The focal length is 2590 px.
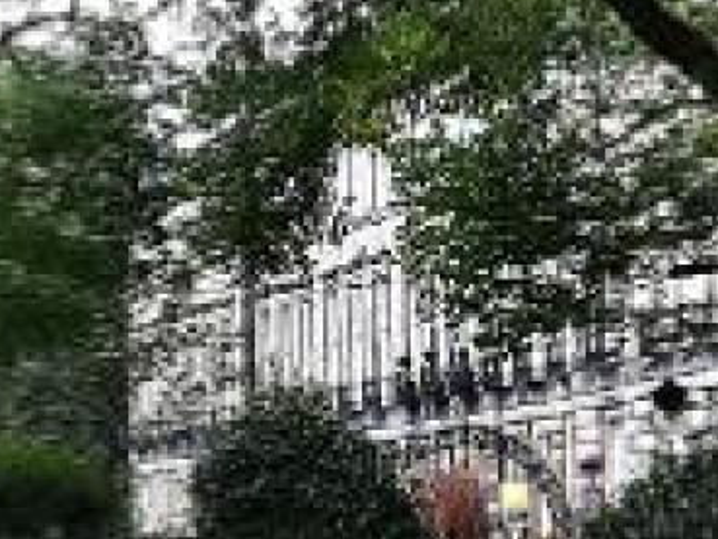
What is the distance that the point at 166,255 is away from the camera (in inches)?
499

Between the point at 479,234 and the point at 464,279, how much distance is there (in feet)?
1.36

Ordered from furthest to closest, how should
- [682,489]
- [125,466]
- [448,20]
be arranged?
[125,466] > [682,489] > [448,20]

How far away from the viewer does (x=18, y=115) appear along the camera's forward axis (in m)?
11.5

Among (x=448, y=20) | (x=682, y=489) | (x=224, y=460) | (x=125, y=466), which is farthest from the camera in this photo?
(x=125, y=466)

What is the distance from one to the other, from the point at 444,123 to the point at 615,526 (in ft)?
7.64

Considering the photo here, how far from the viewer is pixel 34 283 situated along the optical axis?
1169 cm

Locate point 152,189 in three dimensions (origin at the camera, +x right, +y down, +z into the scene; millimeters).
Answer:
(-975, -377, 12269)

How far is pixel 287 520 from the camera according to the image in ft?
50.6

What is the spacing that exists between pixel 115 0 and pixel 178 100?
0.60 meters

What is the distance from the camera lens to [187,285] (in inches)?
516

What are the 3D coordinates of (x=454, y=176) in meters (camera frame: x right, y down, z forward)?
(0.48, -0.47, 12.93)

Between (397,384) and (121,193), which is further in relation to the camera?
(397,384)

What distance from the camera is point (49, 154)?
11.7 meters

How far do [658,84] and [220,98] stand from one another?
8.09 ft

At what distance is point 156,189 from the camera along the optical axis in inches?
483

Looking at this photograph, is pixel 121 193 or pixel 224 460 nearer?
pixel 121 193

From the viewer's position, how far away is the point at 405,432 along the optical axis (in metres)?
16.3

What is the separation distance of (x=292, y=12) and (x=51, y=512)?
8.03 m

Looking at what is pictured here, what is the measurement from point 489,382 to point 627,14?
18.0ft

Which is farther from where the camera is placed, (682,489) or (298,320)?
(298,320)

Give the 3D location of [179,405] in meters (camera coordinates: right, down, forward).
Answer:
(-1.26, 0.96, 18.33)

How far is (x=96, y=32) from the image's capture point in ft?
38.7
